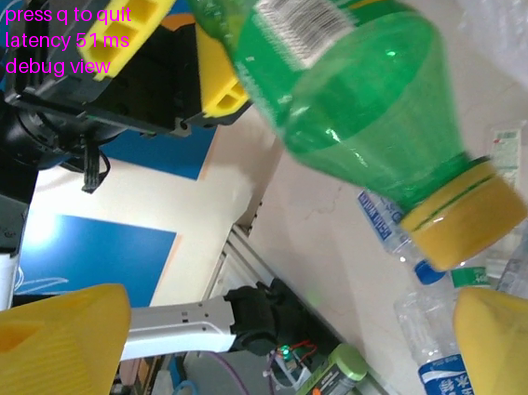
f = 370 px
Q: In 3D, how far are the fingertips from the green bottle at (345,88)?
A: 2 inches
